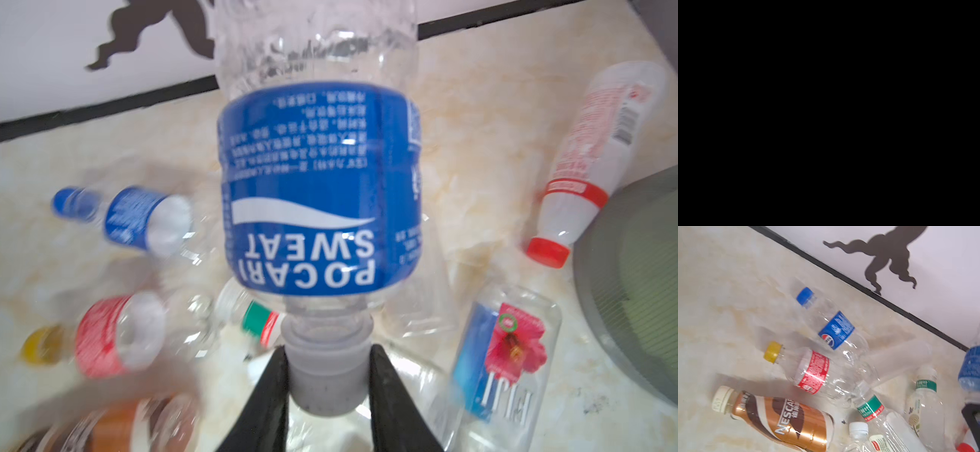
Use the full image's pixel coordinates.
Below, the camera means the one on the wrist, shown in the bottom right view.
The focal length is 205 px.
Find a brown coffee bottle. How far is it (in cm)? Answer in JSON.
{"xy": [785, 423], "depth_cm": 26.5}
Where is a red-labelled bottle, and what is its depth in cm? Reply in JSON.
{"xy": [812, 372], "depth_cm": 30.3}
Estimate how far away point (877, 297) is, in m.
0.544
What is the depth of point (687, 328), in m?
0.302
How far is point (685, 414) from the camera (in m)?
0.268
